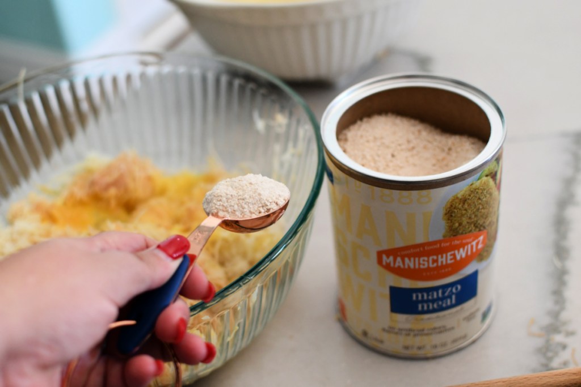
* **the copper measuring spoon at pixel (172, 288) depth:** 43.5 cm
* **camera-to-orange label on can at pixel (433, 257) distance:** 49.1 cm
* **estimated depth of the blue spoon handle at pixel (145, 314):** 43.2 cm
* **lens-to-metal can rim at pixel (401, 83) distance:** 54.4 cm
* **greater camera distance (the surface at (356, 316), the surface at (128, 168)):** the surface at (128, 168)
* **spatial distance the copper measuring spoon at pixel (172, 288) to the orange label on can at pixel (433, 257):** 14.8 cm
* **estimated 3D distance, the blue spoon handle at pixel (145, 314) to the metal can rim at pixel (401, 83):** 21.8 cm
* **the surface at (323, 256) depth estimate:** 64.7 cm
